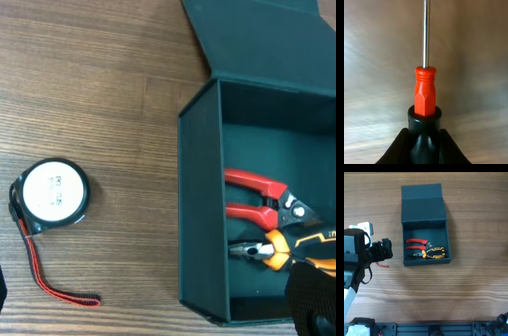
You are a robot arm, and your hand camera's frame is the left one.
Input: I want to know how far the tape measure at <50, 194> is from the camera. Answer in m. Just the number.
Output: 0.221
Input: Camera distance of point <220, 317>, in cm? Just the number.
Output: 20.6
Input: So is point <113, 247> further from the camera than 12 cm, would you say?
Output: yes
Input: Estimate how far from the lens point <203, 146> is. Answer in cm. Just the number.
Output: 25.1
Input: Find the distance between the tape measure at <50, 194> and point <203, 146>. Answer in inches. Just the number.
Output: 5.0
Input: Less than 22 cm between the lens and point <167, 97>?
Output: no
